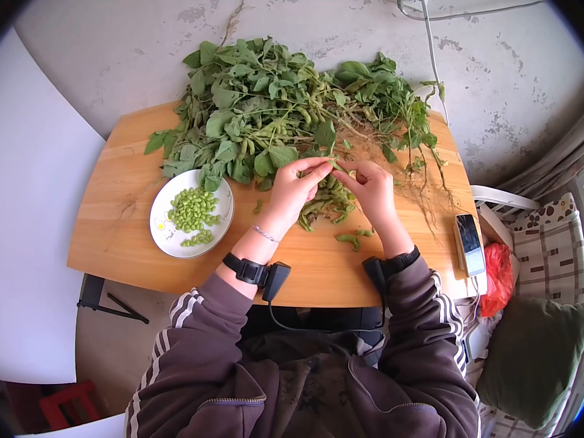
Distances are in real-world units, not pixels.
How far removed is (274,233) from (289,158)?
0.588 feet

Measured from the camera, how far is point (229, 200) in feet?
1.472

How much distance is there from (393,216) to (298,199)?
16.3 centimetres

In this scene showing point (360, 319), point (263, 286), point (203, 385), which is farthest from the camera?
point (360, 319)

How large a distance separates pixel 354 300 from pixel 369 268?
78 mm

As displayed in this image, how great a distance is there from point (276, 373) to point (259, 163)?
400 mm

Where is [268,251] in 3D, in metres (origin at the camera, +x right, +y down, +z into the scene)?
(-0.040, 0.054, 0.372)

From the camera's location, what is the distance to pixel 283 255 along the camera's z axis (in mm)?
441

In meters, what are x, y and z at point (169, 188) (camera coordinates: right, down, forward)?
(-0.281, -0.074, 0.459)

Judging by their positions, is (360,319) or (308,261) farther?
(360,319)

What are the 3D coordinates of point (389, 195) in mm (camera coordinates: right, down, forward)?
(160, -39, 345)

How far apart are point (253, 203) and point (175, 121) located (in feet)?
1.309

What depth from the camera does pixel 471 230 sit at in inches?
16.16

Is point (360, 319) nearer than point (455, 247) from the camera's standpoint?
No

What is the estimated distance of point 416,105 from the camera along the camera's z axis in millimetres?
462

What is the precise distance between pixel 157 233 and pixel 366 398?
48.3 cm

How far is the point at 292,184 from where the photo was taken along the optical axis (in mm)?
369

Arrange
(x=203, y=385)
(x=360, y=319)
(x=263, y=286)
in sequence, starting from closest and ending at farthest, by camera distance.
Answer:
(x=203, y=385)
(x=263, y=286)
(x=360, y=319)

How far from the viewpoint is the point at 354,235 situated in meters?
0.437

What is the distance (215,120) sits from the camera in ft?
1.411

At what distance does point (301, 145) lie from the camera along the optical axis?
0.516 meters

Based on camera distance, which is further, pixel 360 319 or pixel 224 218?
pixel 360 319

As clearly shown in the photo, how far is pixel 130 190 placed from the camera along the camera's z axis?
0.488 m
